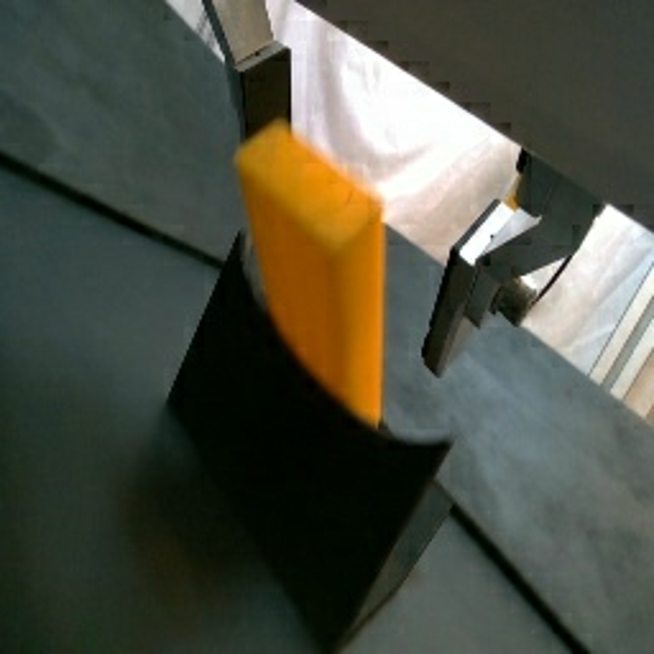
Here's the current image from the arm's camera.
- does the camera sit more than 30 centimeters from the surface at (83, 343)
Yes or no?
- no
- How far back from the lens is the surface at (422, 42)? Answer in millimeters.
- Approximately 95 millimeters.
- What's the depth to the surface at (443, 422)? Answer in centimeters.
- 38.1 centimeters, roughly.
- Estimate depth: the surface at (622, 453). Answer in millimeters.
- I'd estimate 367 millimeters.
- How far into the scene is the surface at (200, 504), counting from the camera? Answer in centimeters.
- About 16.1 centimeters from the camera.
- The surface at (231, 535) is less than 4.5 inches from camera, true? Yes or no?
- no
